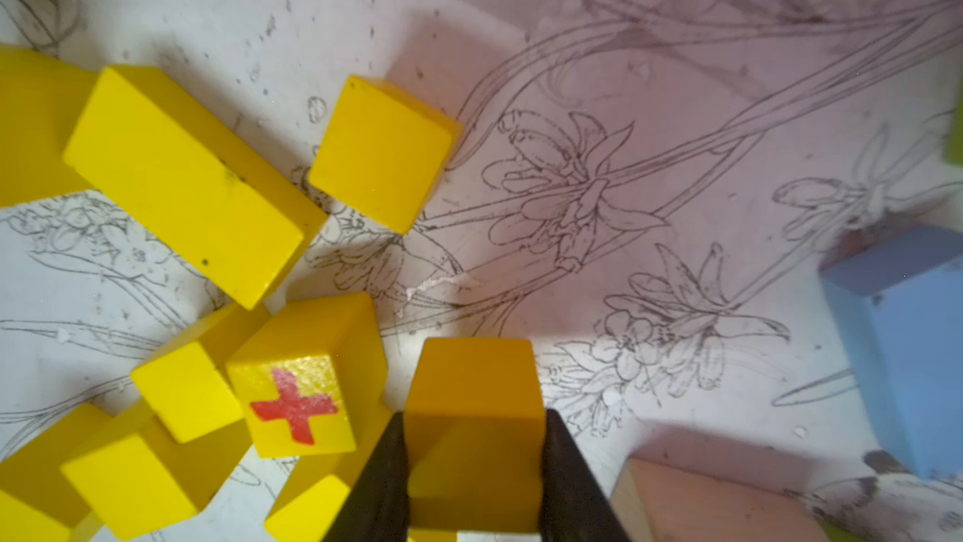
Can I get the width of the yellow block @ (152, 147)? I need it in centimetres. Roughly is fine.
3 cm

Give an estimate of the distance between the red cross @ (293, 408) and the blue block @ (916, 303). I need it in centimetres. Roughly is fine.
16 cm

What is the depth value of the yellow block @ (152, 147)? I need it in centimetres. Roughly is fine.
10 cm

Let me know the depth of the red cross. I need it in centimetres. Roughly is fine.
10 cm

